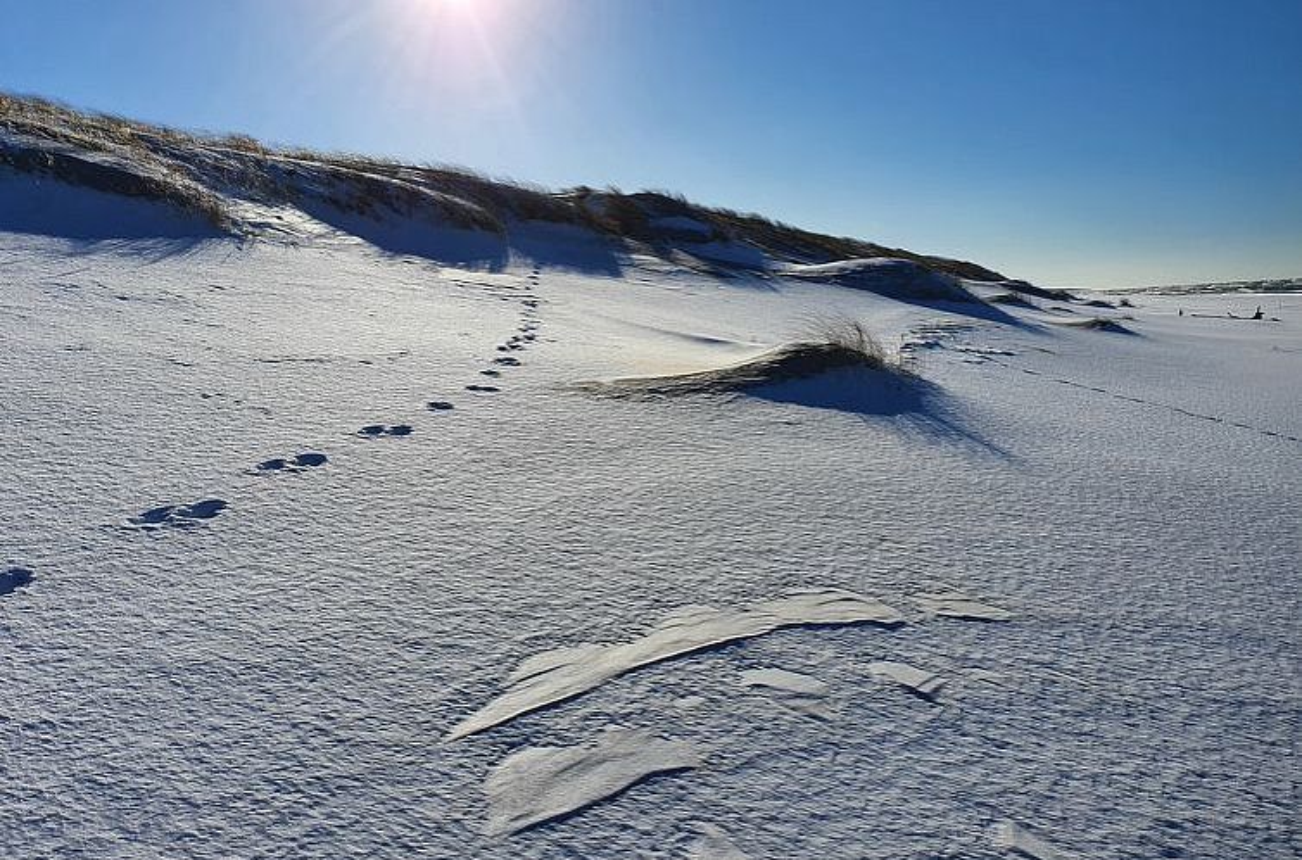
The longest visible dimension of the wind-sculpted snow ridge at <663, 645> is 2.02 metres.
